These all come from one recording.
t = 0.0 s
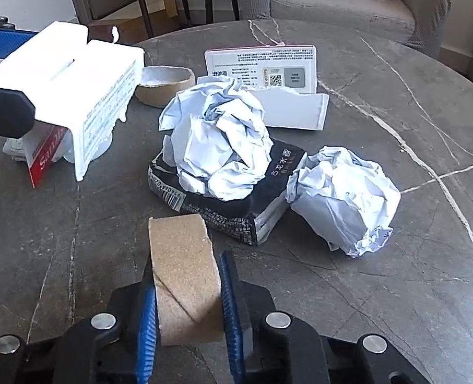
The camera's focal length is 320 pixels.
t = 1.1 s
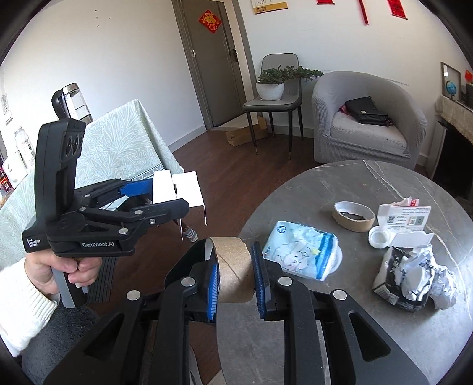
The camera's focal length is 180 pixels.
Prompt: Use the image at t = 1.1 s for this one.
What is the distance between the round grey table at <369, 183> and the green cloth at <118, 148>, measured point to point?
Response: ~64.1 cm.

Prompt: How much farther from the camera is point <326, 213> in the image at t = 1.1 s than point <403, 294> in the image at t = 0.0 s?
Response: 10.1 cm.

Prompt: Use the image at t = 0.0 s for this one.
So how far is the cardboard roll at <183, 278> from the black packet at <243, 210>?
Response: ~4.8 cm.

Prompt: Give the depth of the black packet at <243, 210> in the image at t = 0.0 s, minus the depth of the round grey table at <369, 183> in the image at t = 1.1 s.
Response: -11.1 cm.

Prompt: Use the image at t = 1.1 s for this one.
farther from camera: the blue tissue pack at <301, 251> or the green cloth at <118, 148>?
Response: The green cloth.

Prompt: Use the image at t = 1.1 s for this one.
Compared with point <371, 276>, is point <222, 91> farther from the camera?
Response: Yep.

